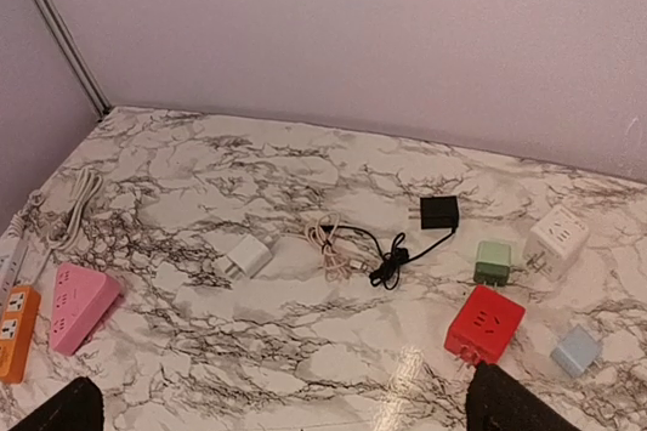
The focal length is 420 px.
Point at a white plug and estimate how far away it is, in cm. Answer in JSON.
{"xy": [247, 259], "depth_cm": 52.1}
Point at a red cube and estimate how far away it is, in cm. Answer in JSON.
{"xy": [484, 325], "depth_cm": 35.1}
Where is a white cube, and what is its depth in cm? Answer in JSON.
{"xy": [557, 238], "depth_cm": 38.6}
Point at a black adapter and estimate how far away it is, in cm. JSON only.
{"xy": [438, 210], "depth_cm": 49.6}
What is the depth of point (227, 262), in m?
0.558
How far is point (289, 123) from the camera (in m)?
0.732
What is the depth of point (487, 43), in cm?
46.8
